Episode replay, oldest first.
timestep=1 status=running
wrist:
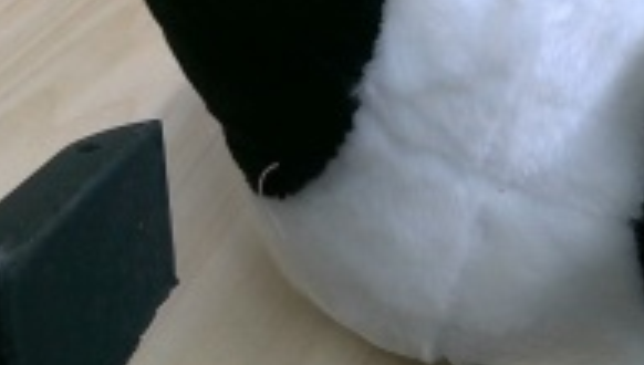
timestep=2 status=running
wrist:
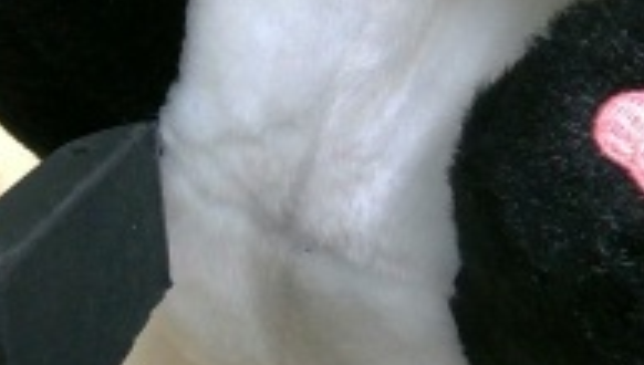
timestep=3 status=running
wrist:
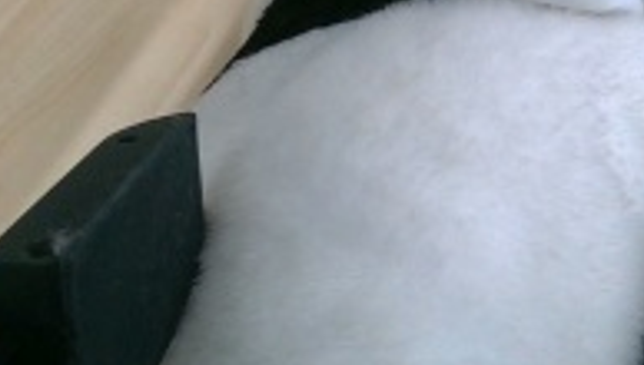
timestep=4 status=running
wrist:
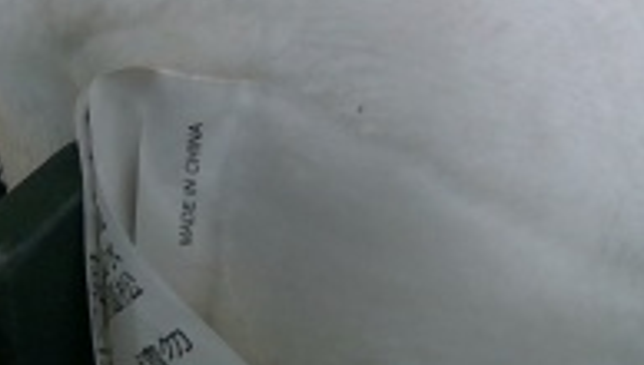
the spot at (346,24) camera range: 6.5 cm
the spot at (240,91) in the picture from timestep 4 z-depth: 6.7 cm
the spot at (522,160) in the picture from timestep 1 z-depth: 12.4 cm
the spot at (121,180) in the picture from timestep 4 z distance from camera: 7.1 cm
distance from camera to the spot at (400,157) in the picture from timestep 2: 8.9 cm
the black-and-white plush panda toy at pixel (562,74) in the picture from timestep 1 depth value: 11.9 cm
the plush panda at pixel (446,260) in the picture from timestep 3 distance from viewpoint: 9.6 cm
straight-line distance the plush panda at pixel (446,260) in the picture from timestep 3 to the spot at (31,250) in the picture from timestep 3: 5.1 cm
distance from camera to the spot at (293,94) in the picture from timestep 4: 6.6 cm
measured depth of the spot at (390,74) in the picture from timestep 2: 9.0 cm
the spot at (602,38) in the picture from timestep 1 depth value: 11.8 cm
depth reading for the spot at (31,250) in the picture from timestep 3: 6.8 cm
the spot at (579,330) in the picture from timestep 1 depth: 13.4 cm
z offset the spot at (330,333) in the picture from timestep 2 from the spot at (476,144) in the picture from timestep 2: 3.2 cm
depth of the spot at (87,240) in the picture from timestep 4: 7.4 cm
